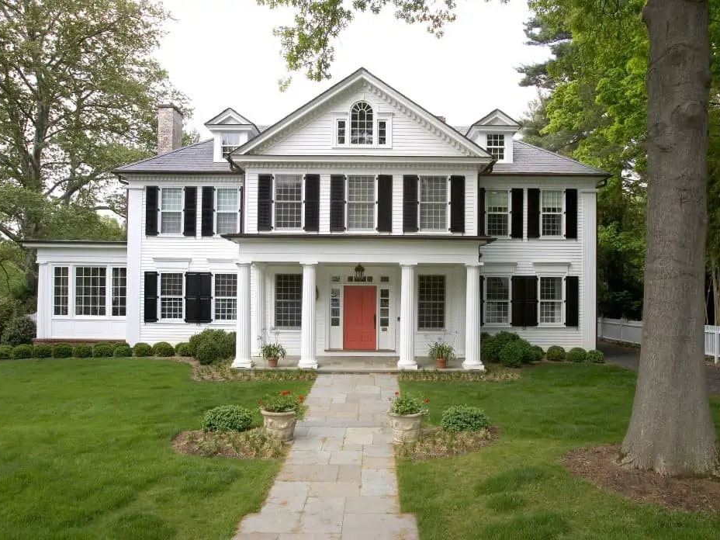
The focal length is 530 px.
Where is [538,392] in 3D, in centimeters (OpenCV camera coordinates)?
(432, 296, 1273)

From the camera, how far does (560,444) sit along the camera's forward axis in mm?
8004

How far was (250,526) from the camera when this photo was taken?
557 centimetres

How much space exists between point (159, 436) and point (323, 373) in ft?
22.3

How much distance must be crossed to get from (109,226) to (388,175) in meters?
22.9

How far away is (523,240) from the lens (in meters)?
18.3

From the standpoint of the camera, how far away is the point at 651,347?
6507 mm

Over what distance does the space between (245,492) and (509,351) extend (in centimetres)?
1147

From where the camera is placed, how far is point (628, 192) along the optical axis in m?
24.3

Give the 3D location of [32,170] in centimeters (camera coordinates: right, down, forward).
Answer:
(-1626, -495, 2627)

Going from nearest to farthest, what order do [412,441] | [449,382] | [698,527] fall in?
[698,527] < [412,441] < [449,382]

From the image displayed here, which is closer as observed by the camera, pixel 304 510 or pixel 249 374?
pixel 304 510

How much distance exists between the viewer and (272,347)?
15797 mm

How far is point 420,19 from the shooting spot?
10.9m

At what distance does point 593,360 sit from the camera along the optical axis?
17384mm

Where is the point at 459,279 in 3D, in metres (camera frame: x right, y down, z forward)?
(3.32, 0.32, 17.50)

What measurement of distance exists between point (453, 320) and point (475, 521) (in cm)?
1230

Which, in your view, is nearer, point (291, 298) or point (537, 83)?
point (291, 298)

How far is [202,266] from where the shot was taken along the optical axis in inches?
749

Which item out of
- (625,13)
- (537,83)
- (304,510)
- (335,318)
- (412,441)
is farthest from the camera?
(537,83)

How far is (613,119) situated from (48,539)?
2573 cm

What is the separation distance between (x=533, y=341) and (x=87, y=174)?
23636 millimetres

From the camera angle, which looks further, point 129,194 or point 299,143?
point 129,194
